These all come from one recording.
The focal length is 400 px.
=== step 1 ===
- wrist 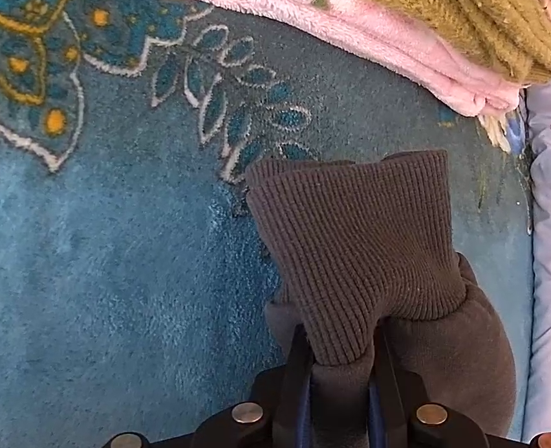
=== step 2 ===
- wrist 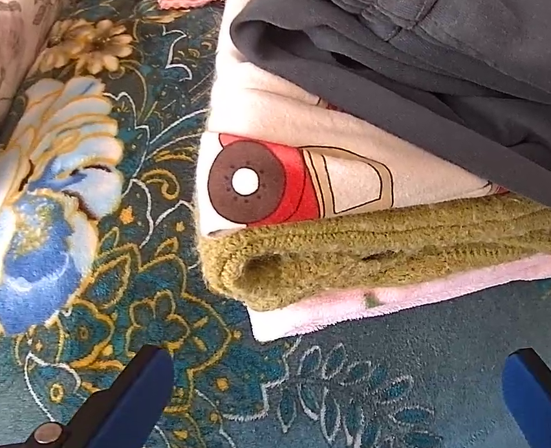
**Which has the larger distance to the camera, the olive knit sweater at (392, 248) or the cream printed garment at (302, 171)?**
olive knit sweater

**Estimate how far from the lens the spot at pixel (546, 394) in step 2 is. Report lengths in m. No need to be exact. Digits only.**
0.07

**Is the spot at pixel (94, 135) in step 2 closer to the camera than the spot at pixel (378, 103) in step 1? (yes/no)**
No.

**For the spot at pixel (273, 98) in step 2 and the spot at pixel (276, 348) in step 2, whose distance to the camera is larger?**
spot at pixel (276, 348) in step 2

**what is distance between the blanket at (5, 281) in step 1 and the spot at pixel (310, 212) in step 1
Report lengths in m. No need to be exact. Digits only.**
0.10

